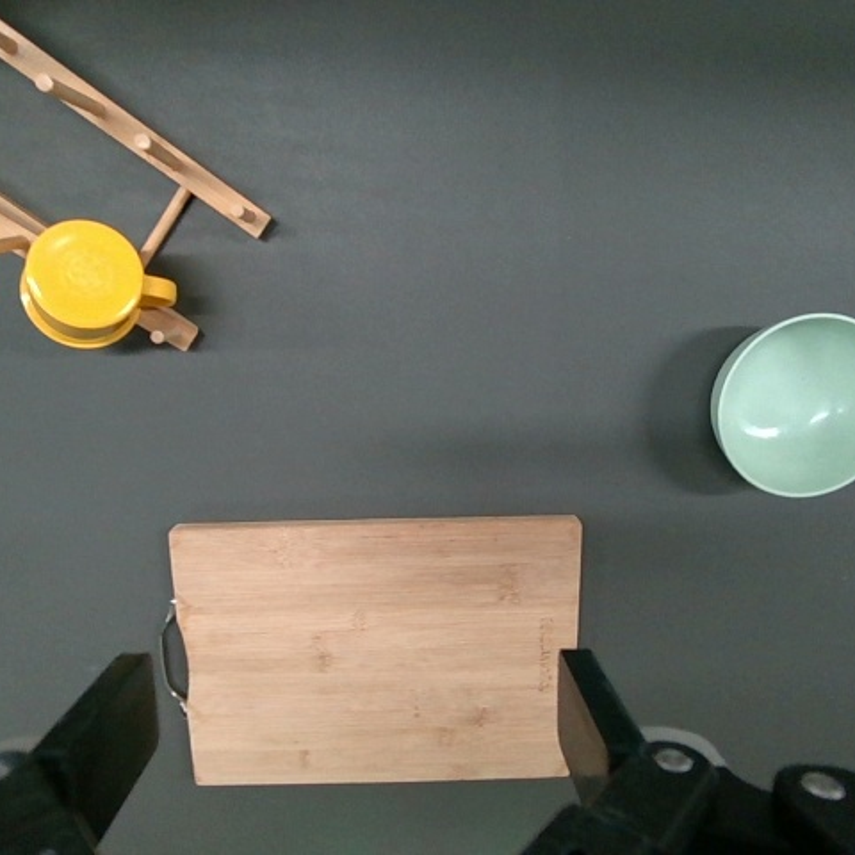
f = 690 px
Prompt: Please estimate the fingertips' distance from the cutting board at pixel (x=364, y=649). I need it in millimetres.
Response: 428 millimeters

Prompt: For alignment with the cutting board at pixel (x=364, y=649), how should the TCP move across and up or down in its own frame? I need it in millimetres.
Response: 22 millimeters to the left, 152 millimeters down

